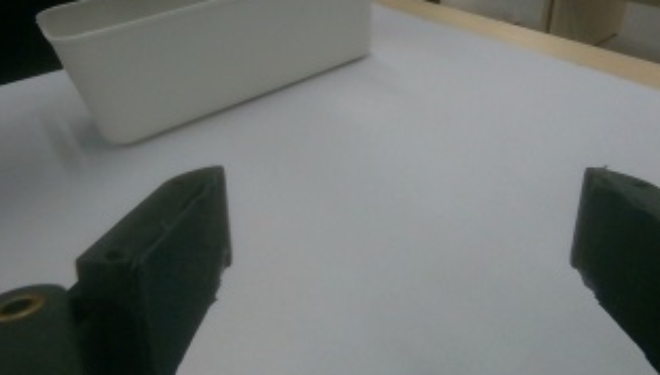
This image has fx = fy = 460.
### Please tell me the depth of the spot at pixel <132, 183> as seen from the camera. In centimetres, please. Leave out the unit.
34

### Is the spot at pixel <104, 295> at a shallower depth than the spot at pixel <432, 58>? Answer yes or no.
Yes.

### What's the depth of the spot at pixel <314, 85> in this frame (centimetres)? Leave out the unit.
43

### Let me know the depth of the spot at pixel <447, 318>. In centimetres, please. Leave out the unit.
22

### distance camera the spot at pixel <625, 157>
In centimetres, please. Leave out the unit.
30

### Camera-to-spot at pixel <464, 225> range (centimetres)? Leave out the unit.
27

